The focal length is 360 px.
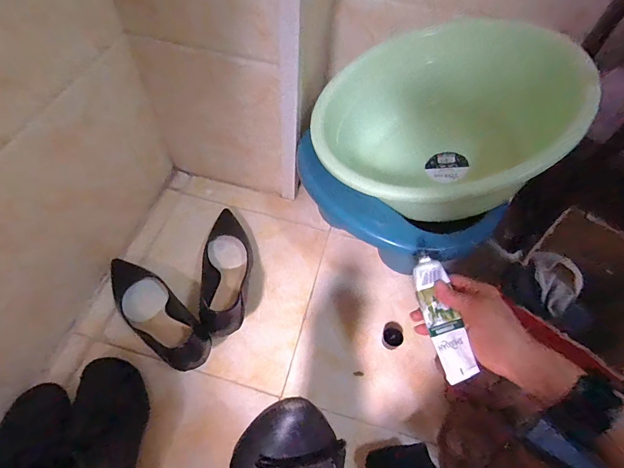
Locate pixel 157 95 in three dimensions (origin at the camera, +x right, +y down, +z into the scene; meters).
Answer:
(-0.248, -0.222, 0.574)

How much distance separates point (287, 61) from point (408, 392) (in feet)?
1.63

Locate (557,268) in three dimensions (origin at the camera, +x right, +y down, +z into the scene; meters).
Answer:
(0.342, 0.049, 0.500)

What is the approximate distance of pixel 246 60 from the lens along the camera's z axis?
1.607 feet

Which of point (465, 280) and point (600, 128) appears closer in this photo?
point (465, 280)

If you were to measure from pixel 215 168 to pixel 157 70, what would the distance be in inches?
8.16

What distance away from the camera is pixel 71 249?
0.52 metres

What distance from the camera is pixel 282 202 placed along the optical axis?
0.71 meters

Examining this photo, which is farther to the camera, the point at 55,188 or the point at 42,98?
the point at 55,188

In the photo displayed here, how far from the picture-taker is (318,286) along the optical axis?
612 millimetres

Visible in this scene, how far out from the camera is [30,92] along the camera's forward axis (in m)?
0.39

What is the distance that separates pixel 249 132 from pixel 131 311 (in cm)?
33.9

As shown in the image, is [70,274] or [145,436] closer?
[145,436]

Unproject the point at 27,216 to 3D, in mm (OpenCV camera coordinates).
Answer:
(-341, -21, 430)

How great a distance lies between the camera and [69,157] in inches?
18.11

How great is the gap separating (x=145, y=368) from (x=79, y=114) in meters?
0.36

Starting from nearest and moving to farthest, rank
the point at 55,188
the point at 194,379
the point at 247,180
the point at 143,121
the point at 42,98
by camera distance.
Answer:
the point at 42,98
the point at 55,188
the point at 194,379
the point at 143,121
the point at 247,180

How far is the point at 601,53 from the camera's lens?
54.9cm

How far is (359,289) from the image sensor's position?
0.62m

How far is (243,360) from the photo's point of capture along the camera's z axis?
54.8 cm

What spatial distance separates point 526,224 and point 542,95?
8.88 inches

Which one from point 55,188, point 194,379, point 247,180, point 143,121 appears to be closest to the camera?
point 55,188

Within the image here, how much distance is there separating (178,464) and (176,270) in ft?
0.93
